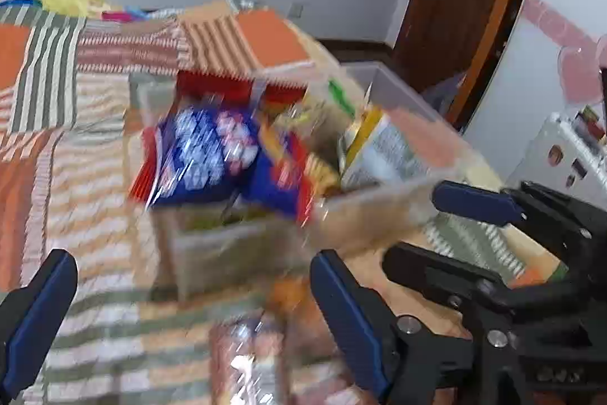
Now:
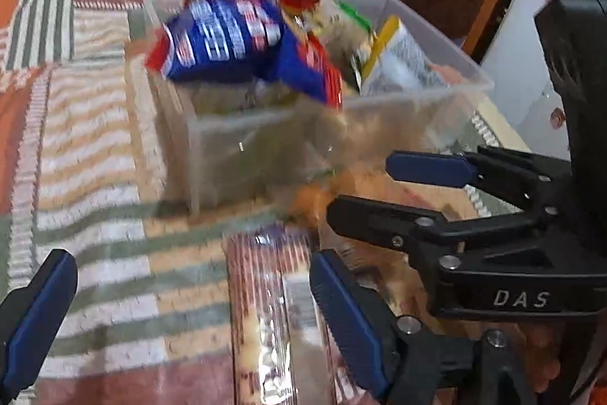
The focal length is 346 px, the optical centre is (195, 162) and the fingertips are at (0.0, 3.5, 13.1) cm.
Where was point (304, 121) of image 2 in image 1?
[276, 231]
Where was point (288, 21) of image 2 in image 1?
[266, 137]
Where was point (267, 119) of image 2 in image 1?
[242, 233]
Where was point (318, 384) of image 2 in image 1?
out of view
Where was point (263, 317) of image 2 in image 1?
[235, 397]
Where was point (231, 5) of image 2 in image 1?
[214, 123]
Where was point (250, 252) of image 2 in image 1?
[228, 342]
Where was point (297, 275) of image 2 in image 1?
[267, 362]
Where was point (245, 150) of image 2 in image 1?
[225, 254]
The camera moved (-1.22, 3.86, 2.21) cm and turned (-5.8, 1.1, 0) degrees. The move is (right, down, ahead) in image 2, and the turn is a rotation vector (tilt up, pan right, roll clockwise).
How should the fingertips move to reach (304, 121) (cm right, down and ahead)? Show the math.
Match in image 1: (276, 231)
Lens distortion: small
Without the rotation = (276, 231) rotated by (5.8, -1.1, 0) degrees = (268, 195)
Disparity in y = 195 - 121 = 74 px
Pixels from centre = 195 - 162 = 33 px
Depth = (focal length * move down - pixels from centre * move ahead) / disparity = (346 * 3.86 - 33 * 2.21) / 74 = (1335.56 - 72.93) / 74 = 1262.63 / 74 = 17.1 cm
Right of the camera ~ 5.6 cm
Down from the camera ~ -2.1 cm
Offset = (right, down, depth) - fingertips = (5.6, -2.1, 17.1) - (0.0, 3.5, 13.1) = (5.6, -5.6, 4.0) cm
Between the fingers? no
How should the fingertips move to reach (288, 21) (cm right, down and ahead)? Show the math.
Match in image 1: (266, 137)
Lens distortion: too large to triangulate
Estimated depth ~ 15.5 cm
Right of the camera ~ 4.6 cm
Down from the camera ~ -6.9 cm
Offset = (right, down, depth) - fingertips = (4.6, -6.9, 15.5) - (0.0, 3.5, 13.1) = (4.6, -10.4, 2.4) cm
Between the fingers? no
